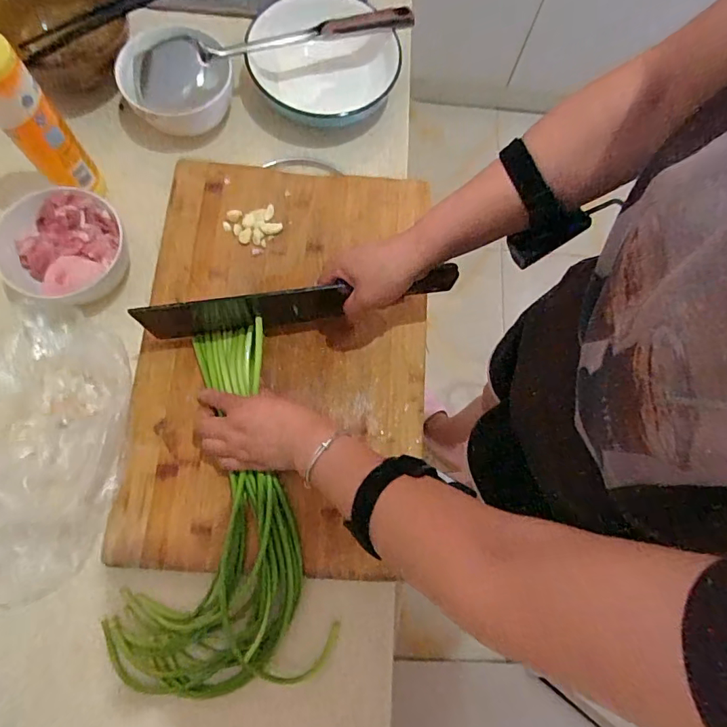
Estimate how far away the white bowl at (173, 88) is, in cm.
60.5
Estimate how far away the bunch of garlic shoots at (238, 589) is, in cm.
50.3
